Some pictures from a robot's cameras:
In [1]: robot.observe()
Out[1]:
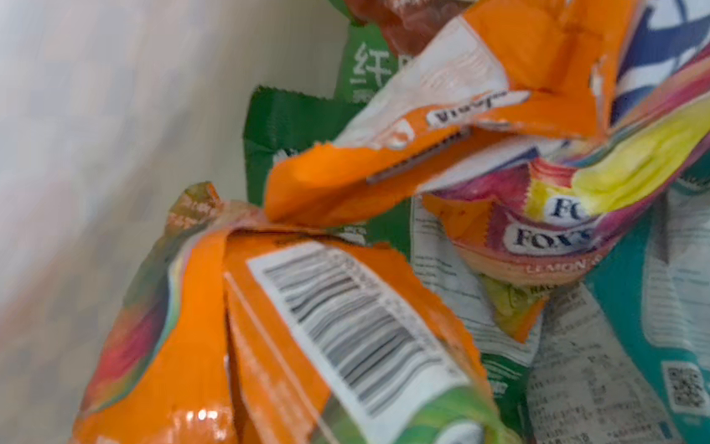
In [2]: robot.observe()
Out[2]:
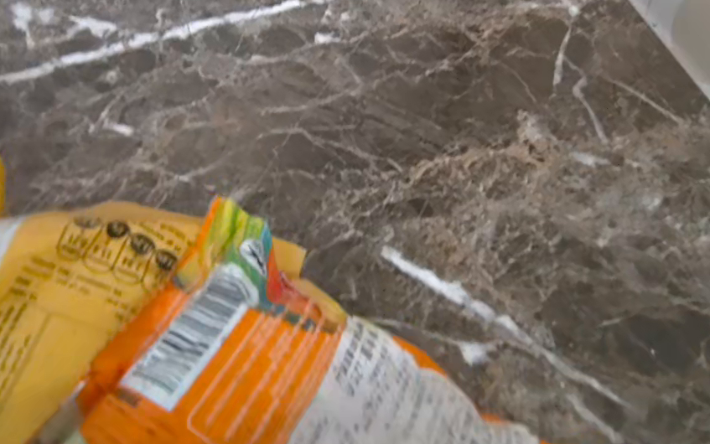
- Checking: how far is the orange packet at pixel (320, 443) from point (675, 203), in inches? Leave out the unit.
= 7.1
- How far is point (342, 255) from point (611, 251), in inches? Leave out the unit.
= 3.9
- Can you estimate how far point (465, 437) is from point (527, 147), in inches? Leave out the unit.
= 5.1
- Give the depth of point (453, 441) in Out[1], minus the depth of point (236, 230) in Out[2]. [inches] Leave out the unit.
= -2.7
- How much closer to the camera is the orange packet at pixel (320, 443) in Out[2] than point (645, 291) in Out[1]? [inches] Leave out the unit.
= 2.2
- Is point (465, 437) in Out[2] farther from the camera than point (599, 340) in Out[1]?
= No.
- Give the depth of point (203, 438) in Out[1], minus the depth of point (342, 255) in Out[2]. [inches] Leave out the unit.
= -4.3
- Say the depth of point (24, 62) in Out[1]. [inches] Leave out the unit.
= 3.8
